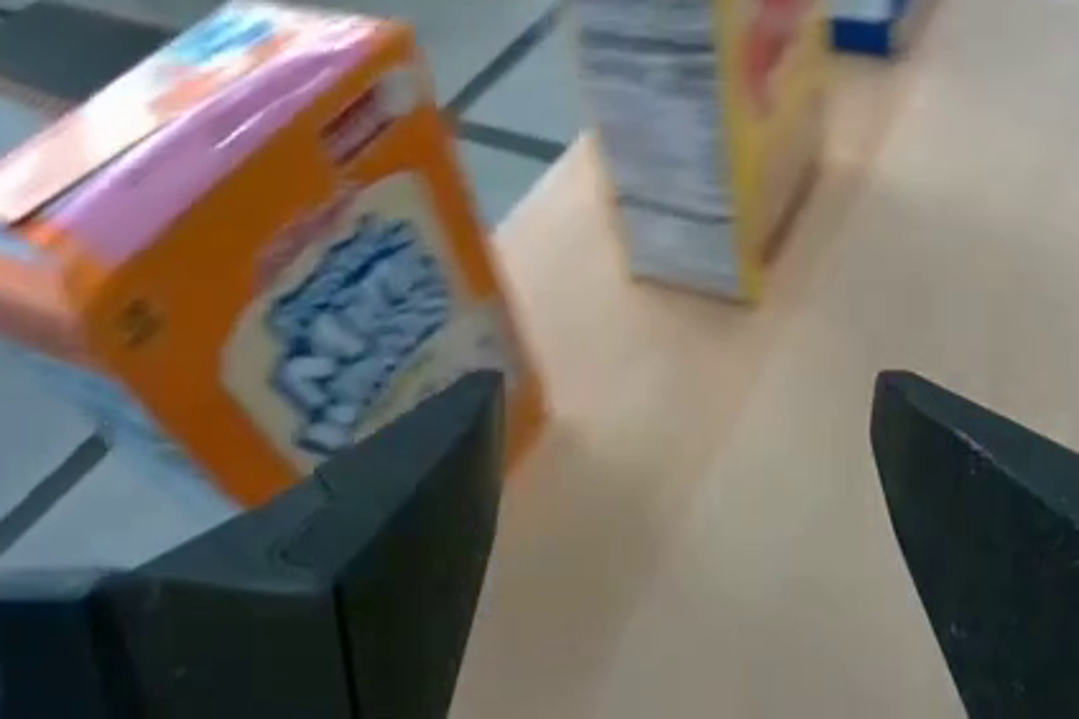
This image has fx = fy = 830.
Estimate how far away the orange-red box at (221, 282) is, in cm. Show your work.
True span ≈ 7.7 cm
Opposite edges: (31, 349), (472, 196)
Apparent span = √((472 − 31)² + (349 − 196)²) = 467 px
Depth = focal length × true span / apparent span = 830 × 7.7 / 467 = 13.7 cm
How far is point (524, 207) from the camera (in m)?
0.285
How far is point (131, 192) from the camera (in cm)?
11.0
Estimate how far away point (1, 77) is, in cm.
280.9
